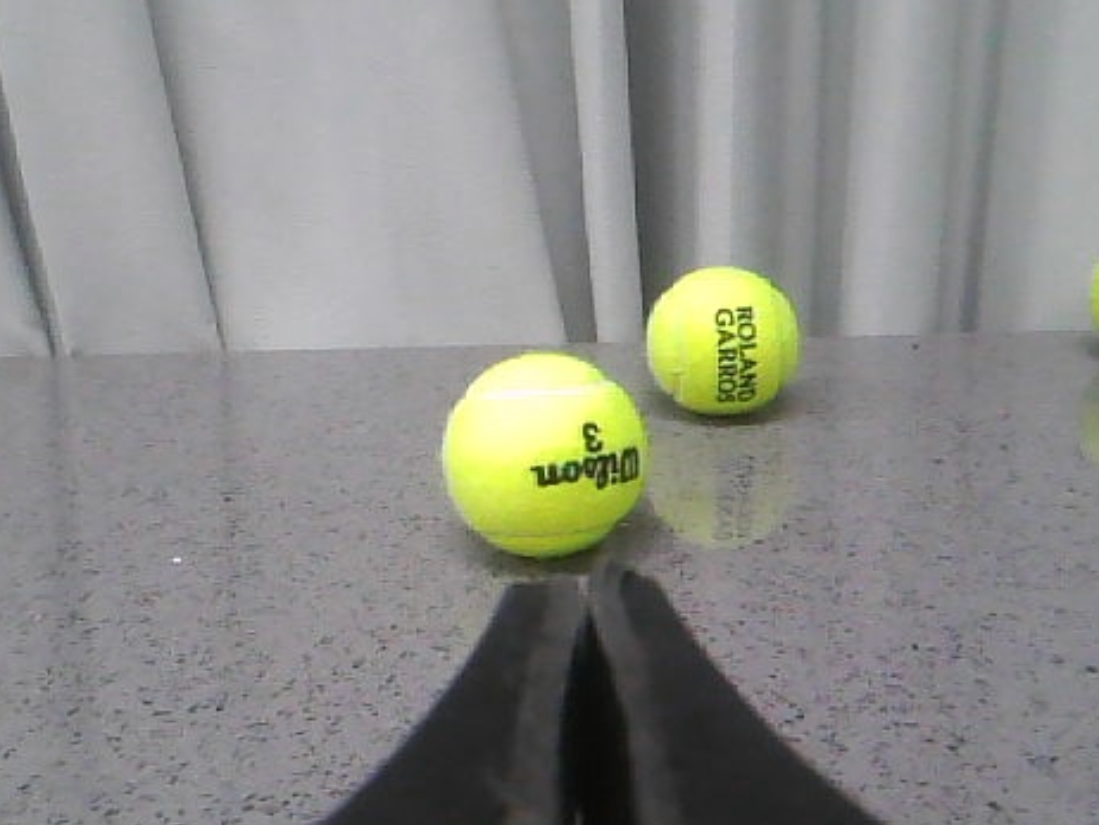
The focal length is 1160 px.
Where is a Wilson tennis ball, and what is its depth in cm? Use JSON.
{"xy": [543, 448], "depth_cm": 36.3}
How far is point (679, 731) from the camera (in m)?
0.09
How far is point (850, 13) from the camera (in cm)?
62.0
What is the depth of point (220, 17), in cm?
61.5
